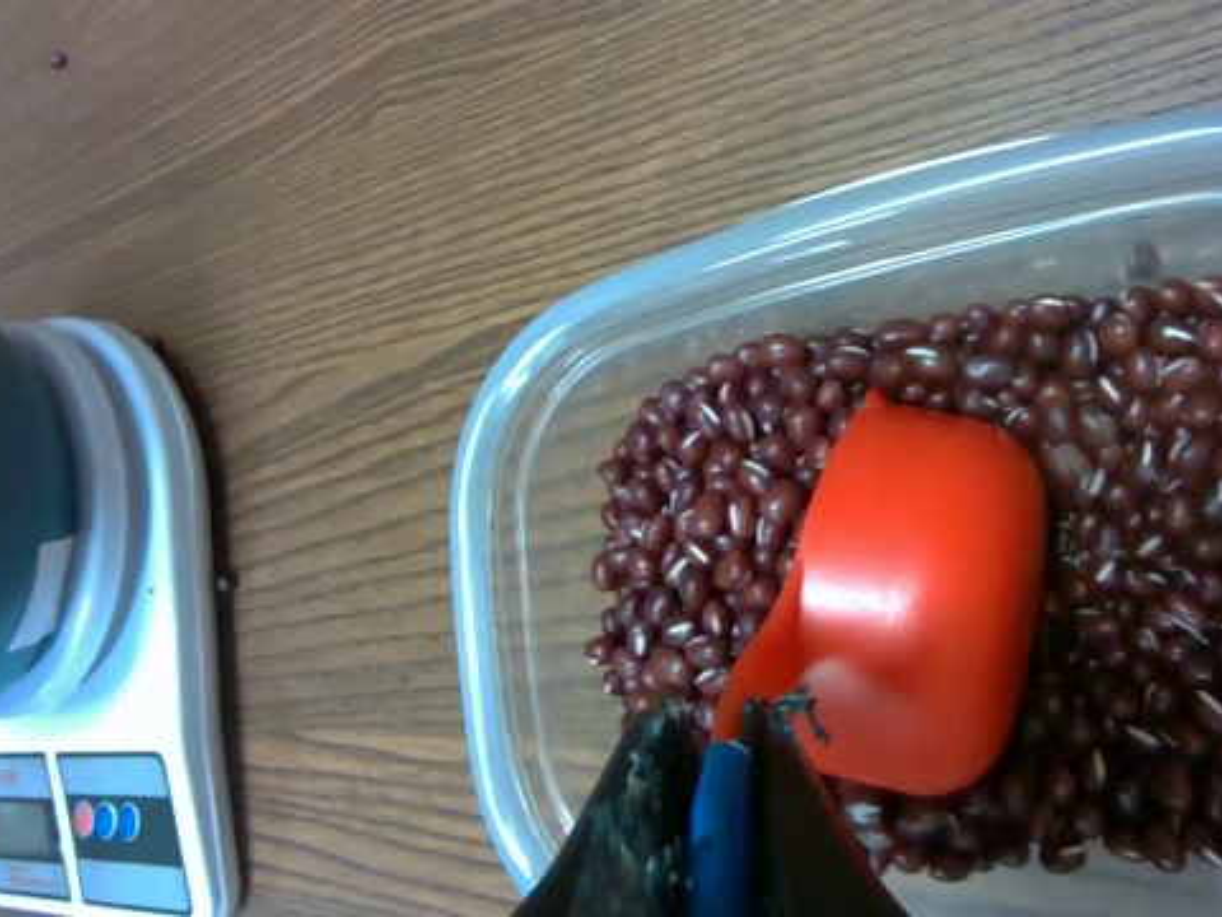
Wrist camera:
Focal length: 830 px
more distant of the orange-red scoop at pixel (905,612) / the white scale at pixel (90,780) - the white scale
the orange-red scoop at pixel (905,612) end-to-end length - 6.1 centimeters
the orange-red scoop at pixel (905,612) breadth - 3.9 centimeters
dist the white scale at pixel (90,780) to the orange-red scoop at pixel (905,612) - 31.5 centimeters
